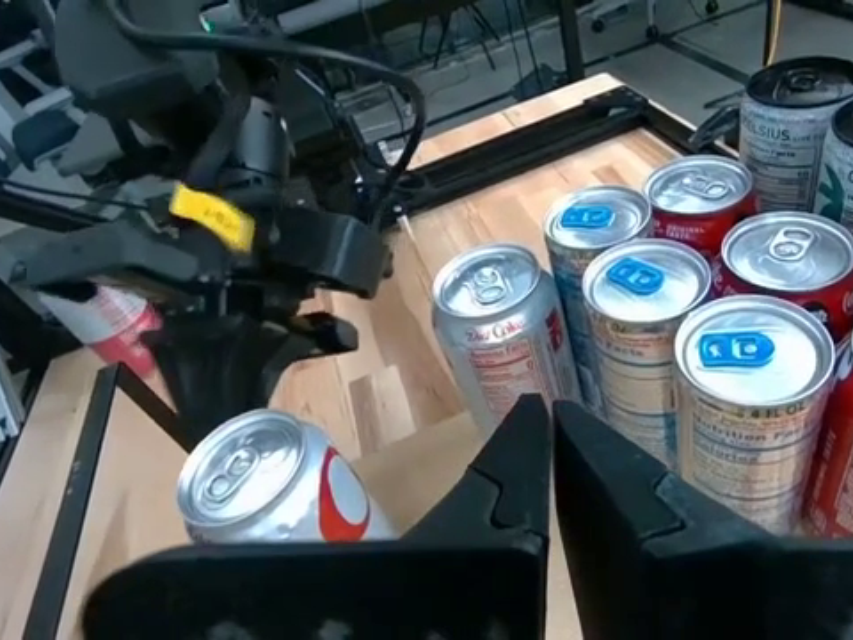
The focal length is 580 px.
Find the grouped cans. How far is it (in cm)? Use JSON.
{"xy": [763, 320], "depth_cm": 20.7}
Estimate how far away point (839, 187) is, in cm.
25.0
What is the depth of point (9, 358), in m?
0.599
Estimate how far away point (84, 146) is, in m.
0.934
